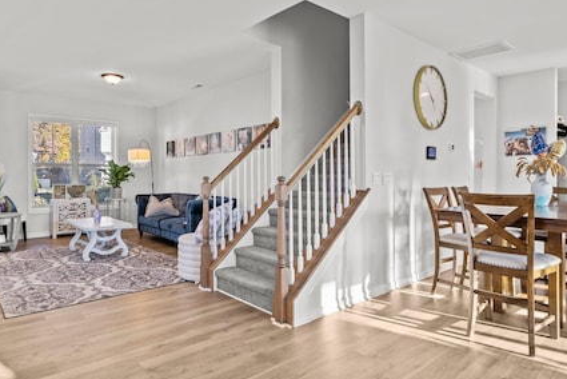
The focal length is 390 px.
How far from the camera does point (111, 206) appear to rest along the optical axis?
815cm

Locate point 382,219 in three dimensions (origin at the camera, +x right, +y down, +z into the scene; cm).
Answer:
(96, 29, 401)

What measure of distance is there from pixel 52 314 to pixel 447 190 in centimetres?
409

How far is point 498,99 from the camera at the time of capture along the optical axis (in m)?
6.40

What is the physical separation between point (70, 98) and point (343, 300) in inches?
272

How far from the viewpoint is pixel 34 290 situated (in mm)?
3855

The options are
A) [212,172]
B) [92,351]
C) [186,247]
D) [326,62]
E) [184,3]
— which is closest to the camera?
[92,351]

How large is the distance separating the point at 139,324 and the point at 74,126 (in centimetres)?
615

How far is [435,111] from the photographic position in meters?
4.77

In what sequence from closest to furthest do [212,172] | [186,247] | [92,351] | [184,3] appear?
[92,351] < [184,3] < [186,247] < [212,172]

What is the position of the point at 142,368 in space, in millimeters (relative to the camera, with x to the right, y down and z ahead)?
(-880, 1106, 2382)

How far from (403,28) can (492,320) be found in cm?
287

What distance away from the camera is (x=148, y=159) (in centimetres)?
782

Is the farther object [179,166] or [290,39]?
[179,166]

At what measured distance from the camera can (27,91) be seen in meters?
7.00

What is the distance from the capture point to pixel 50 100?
24.3ft

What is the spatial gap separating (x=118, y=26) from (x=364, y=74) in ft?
8.58

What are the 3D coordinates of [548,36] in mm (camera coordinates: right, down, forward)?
(2863, -1668, 4515)

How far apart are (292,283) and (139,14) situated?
2.95 metres

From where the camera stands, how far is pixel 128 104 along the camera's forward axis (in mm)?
8394

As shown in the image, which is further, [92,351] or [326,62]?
[326,62]

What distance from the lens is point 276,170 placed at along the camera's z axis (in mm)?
4760

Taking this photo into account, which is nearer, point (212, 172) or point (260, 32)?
point (260, 32)
